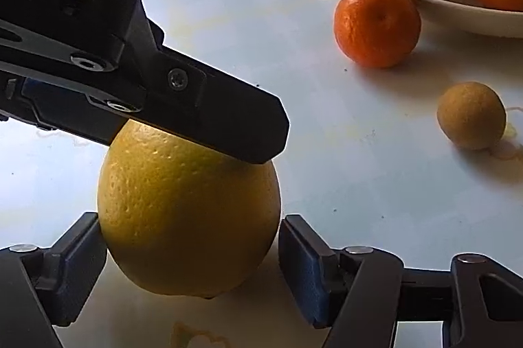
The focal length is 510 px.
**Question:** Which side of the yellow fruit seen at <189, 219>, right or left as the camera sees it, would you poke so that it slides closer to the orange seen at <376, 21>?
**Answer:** left

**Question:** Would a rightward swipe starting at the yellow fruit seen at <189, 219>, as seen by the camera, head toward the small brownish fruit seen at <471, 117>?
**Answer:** yes

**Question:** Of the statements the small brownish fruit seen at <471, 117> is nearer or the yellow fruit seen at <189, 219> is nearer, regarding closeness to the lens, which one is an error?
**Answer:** the small brownish fruit is nearer

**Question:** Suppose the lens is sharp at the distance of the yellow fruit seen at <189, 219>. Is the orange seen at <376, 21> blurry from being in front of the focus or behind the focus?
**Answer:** behind the focus

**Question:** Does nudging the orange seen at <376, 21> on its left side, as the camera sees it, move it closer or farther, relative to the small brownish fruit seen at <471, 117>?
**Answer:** closer

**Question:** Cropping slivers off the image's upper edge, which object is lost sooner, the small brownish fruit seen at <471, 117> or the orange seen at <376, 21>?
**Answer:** the orange

